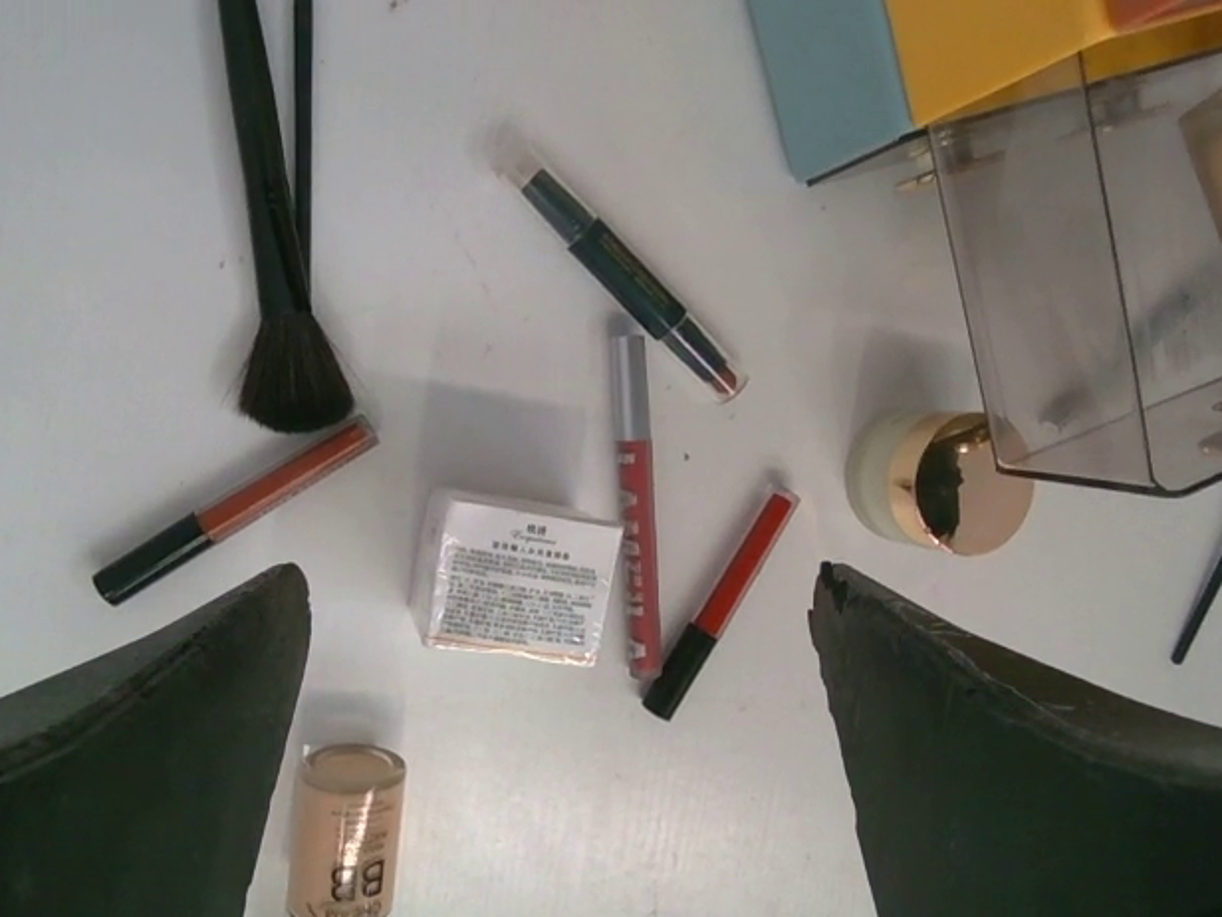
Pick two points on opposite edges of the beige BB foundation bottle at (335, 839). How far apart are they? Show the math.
Actual size ≈ 3.5 cm
Opposite edges: (293, 835), (398, 845)
Size in pixels = √((398 - 293)² + (845 - 835)²) = 105 px
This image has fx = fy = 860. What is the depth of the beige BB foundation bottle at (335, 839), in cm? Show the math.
Distance from the camera = focal length · actual size / size in pixels = 860 · 3.5 / 105 = 28.7 cm
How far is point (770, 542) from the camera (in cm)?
34.3
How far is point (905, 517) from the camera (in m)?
0.33
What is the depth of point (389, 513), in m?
0.31
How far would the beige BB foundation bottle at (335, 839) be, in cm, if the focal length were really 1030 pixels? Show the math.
Distance from the camera = focal length · actual size / size in pixels = 1030 · 3.5 / 105 = 34.3 cm
